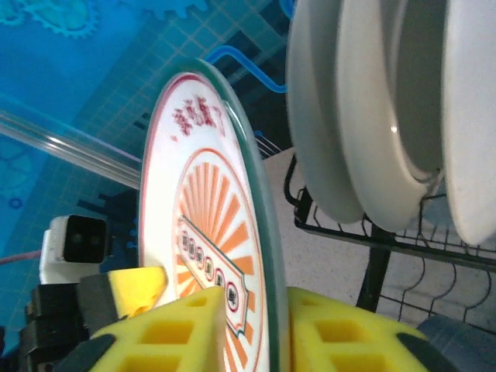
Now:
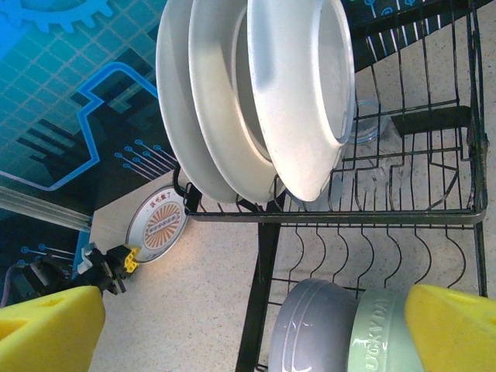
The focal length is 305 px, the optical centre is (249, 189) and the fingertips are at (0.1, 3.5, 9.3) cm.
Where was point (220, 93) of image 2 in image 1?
[373, 97]
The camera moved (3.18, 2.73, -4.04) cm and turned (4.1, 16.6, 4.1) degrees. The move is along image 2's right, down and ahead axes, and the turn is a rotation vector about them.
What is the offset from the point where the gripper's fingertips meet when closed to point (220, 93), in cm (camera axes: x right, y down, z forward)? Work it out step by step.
Match in image 1: (373, 97)
Lens distortion: small
With the camera's turn undone = (373, 97) rotated by (-4.1, -16.6, -4.1) degrees = (272, 121)
Shift in x = 272 - 220 = 52 px
Pixels from centre = 272 - 249 = 23 px
Depth = (focal length · move right - pixels from centre · move ahead) / shift = (305 · 3.18 - 23 · (-4.04)) / 52 = (969.9 - (-92.92)) / 52 = 1062.82 / 52 = 20.4 cm
Right of the camera = (x - centre x) · depth / focal length = (220 - 249) · 20.4 / 305 = -1.9 cm
Down from the camera = (y - centre y) · depth / focal length = (93 - 189) · 20.4 / 305 = -6.4 cm
Offset = (right, down, depth) - fingertips = (-1.9, -6.4, 20.4) - (0.1, 3.5, 9.3) = (-2.0, -9.9, 11.1) cm
Is that point where the fingertips would close? no
